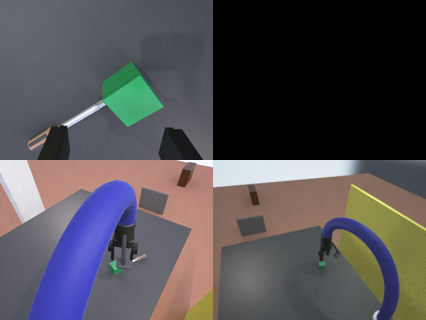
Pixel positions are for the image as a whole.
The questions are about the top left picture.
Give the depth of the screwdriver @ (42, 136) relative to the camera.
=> Around 19.2 centimeters
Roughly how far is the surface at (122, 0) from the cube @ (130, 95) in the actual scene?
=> Around 9.0 centimeters
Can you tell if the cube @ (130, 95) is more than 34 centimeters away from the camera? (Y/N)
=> N
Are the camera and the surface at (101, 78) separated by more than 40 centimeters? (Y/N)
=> N
